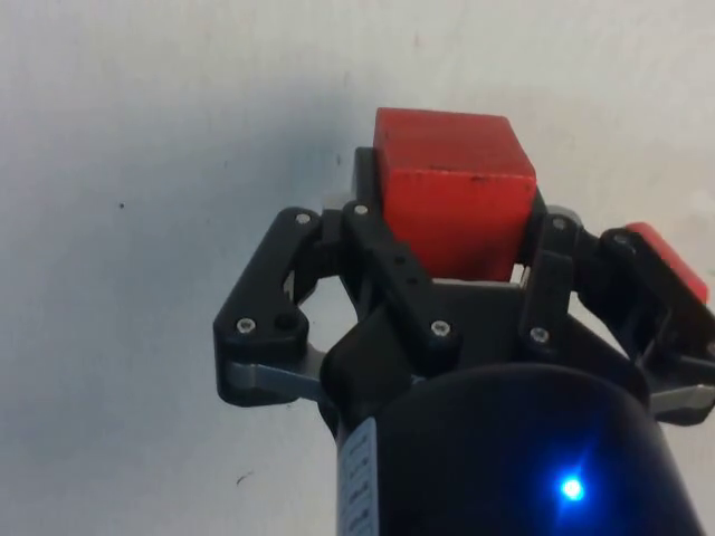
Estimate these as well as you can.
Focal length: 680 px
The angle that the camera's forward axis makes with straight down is 35°.
